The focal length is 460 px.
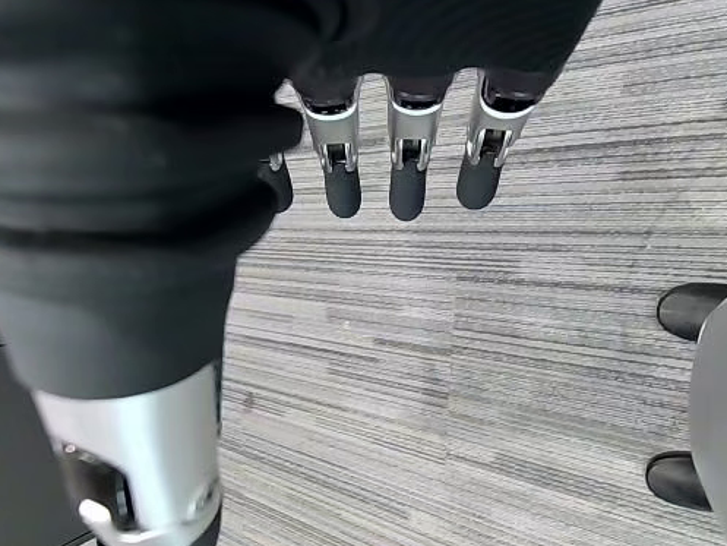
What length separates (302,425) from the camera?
82.7cm

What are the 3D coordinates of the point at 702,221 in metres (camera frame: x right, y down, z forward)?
(0.348, -0.051, 0.480)

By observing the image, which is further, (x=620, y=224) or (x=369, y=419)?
(x=369, y=419)

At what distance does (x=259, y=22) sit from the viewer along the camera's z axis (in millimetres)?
59

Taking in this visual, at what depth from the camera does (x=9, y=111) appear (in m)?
0.049

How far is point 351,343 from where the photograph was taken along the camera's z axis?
0.745 m

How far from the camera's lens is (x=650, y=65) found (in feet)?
1.642

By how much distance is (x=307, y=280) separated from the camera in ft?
2.592

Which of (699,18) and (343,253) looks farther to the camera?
(343,253)

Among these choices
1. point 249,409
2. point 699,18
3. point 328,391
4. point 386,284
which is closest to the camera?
point 699,18

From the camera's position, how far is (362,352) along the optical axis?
733mm

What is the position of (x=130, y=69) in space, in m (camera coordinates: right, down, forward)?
(-0.025, -0.021, 0.051)

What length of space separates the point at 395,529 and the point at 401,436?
167 mm

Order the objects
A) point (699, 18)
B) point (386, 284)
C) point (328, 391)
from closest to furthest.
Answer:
point (699, 18)
point (386, 284)
point (328, 391)

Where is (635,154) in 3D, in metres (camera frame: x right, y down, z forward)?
(0.291, -0.125, 0.510)

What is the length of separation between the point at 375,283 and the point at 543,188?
272mm

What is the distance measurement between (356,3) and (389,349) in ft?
2.147

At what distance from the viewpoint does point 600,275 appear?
534mm

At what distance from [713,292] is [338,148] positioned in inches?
19.19

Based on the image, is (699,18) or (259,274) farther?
(259,274)

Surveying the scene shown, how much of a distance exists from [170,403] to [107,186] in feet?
0.106

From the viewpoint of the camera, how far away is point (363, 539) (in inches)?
30.20
